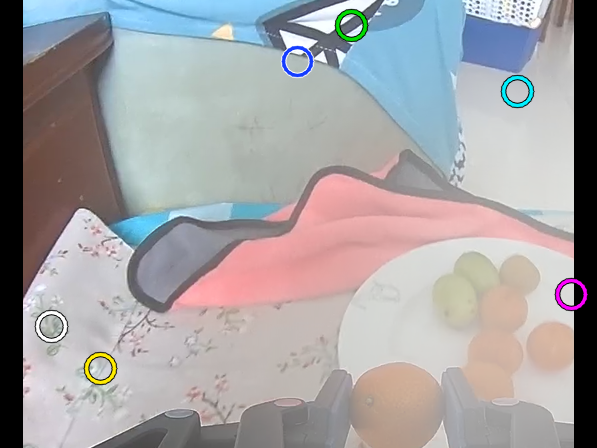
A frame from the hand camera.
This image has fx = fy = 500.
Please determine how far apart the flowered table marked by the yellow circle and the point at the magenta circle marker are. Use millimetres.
326 millimetres

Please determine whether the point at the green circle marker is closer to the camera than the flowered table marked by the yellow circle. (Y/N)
N

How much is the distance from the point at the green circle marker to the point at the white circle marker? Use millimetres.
299 millimetres

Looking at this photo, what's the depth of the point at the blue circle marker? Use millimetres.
378 millimetres

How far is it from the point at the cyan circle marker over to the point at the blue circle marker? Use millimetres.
1376 millimetres

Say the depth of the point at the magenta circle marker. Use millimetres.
304 millimetres

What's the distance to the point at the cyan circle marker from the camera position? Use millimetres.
1507 millimetres

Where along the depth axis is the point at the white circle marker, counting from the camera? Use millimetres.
299 millimetres

